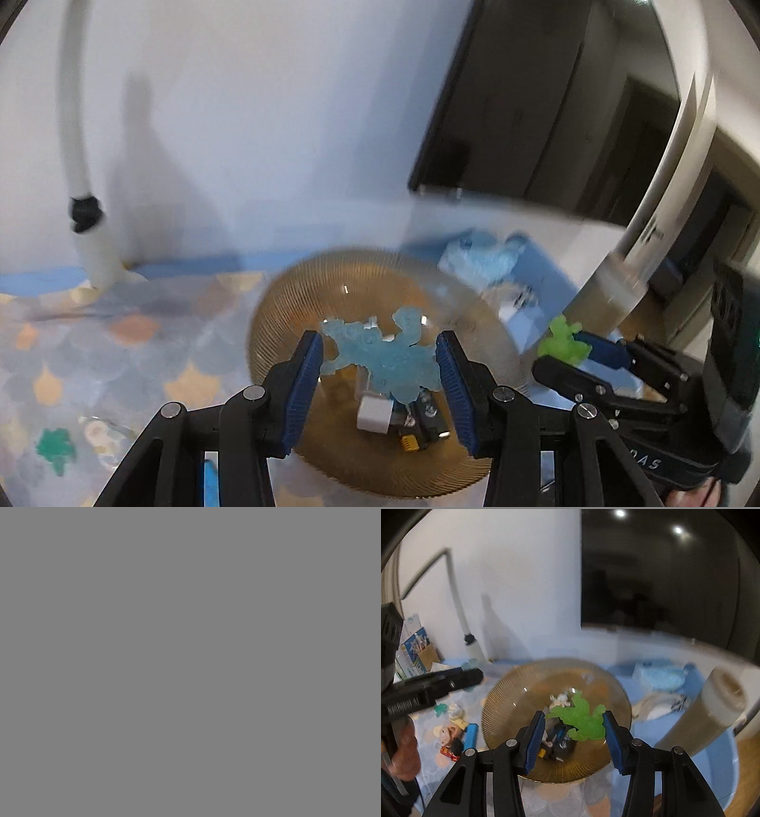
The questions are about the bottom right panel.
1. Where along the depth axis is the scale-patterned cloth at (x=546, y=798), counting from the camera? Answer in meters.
The depth is 0.177 meters.
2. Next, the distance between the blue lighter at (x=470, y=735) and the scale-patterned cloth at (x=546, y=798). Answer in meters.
~0.209 meters
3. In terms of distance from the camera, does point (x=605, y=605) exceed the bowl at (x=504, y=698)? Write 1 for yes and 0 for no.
0
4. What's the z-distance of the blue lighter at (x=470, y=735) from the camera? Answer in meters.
Somewhere near 0.249 meters.
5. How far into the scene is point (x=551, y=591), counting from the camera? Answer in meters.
That's 0.322 meters.
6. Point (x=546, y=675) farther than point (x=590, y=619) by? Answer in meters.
0.070 meters more distance.
